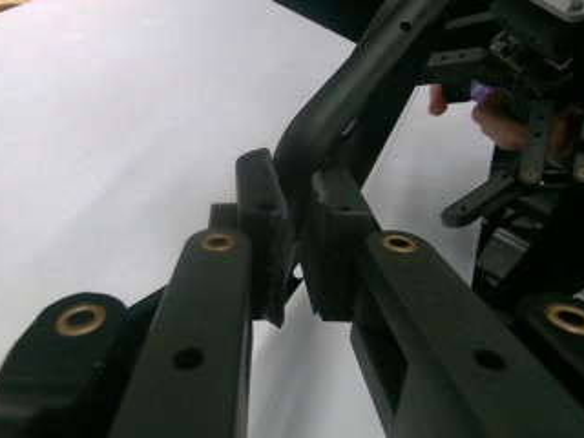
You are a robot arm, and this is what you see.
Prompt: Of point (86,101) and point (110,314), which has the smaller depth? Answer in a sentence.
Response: Point (86,101) and point (110,314) differ in depth, and the closer of them is point (110,314).

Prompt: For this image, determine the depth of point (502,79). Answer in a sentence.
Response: The distance from the camera to point (502,79) is 10 inches.

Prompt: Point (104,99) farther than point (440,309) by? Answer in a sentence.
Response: The camera's distance to point (104,99) is greater than its distance to point (440,309) by 11 inches.

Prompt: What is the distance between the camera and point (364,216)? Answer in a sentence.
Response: From the lens, point (364,216) is about 3 inches away.

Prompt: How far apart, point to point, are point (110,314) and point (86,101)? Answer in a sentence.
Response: The vector from point (110,314) to point (86,101) has a length of 13 inches.

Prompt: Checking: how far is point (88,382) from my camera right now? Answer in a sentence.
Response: The estimated depth of point (88,382) from the camera is 2 inches.

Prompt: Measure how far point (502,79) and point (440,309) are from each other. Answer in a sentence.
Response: A straight line from point (502,79) to point (440,309) would be 9 inches long.

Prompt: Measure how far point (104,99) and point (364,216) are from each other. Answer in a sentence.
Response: The actual distance between point (104,99) and point (364,216) is close to 13 inches.

